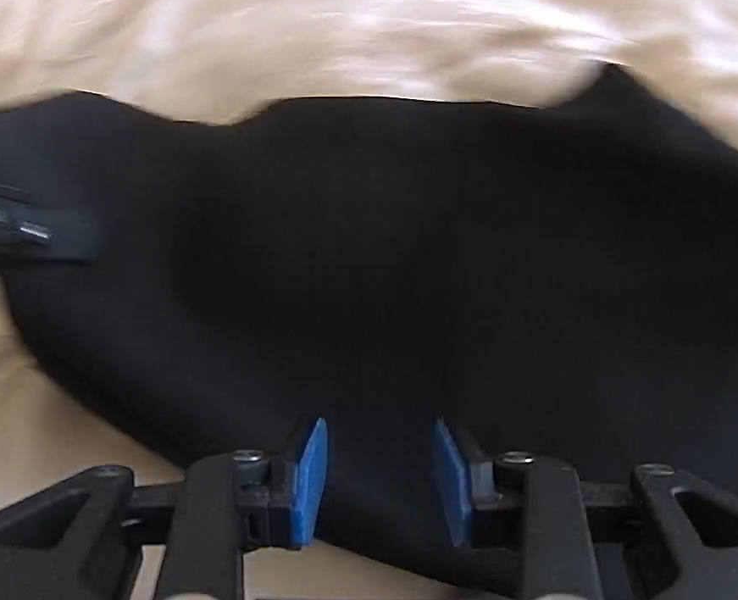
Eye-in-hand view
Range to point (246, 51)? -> Approximately 31.4 cm
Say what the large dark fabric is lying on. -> A shiny beige cloth
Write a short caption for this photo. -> A robot gripper hovers over dark fabric spread on a shiny beige cloth.
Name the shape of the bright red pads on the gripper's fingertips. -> The pads are blue, not red; they look like narrow, flat slabs.
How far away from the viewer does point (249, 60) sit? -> Approximately 31.0 cm
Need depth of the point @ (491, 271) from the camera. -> Approximately 19.7 cm
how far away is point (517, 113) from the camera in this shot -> Approximately 22.3 cm
